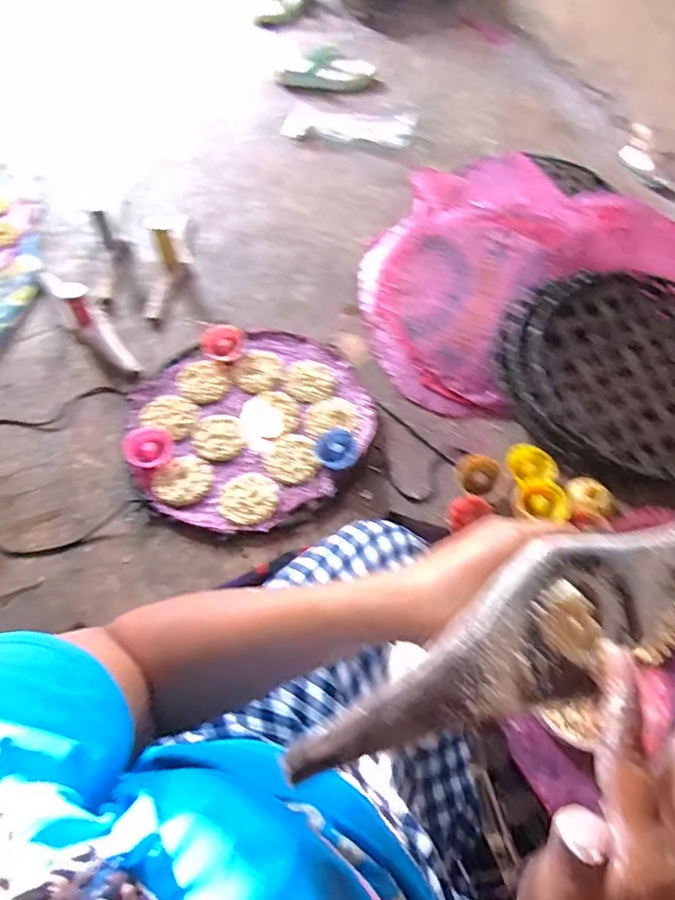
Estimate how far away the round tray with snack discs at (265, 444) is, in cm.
78.8
